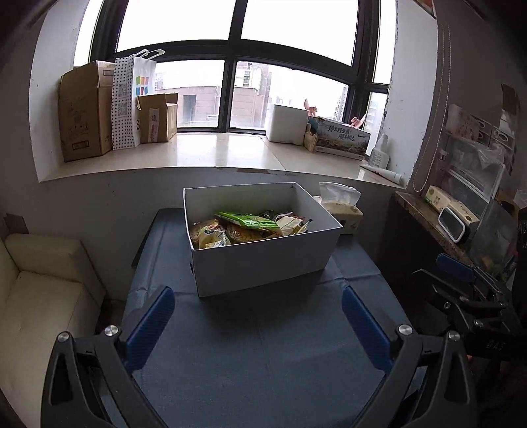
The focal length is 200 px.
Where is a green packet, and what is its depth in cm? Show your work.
Position in the image: (246, 220)
Edge pixels: (220, 218), (277, 224)
Span in the image = sqrt((277 - 220)**2 + (224 - 218)**2) = 57 px
True span ~ 12.7 cm
Depth = focal length * true span / span in the image = 200 * 12.7 / 57 = 44.6 cm
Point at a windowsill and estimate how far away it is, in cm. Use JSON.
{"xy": [238, 152], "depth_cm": 67.1}
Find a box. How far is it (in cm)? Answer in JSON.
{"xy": [231, 268], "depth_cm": 32.5}
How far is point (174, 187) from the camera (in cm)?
53.4
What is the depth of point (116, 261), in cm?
65.3
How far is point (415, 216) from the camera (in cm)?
56.2
